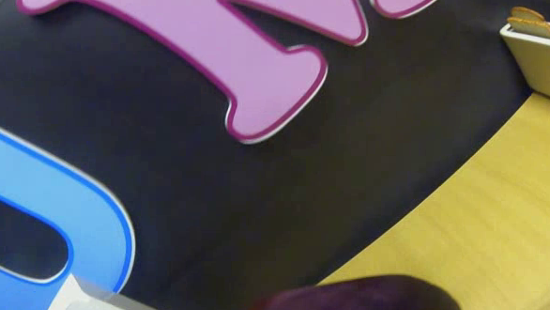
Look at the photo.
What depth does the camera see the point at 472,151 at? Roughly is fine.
It's about 48 cm away.
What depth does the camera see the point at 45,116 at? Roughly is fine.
It's about 20 cm away.
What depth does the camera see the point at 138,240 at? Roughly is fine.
It's about 27 cm away.
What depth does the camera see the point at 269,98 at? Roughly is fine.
It's about 27 cm away.
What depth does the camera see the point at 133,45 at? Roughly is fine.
It's about 21 cm away.
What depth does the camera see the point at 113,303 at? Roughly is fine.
It's about 17 cm away.
